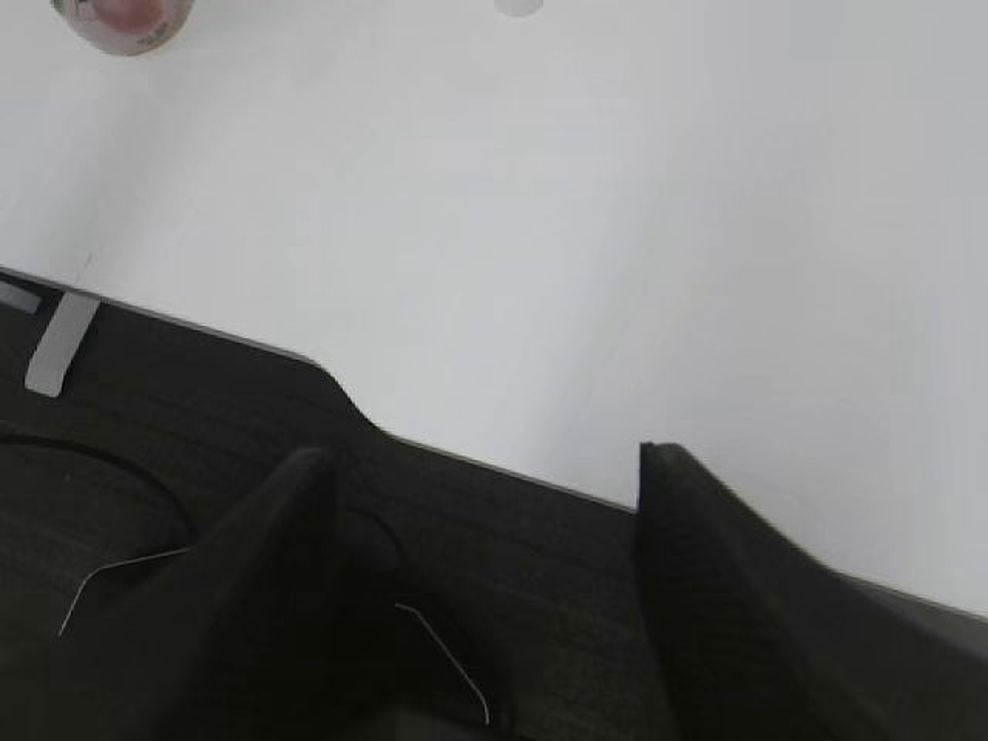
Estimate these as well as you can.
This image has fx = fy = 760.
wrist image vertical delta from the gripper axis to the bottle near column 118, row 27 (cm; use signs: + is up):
5.8
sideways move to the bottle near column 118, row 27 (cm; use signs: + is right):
-18.9
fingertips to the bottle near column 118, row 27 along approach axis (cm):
34.1
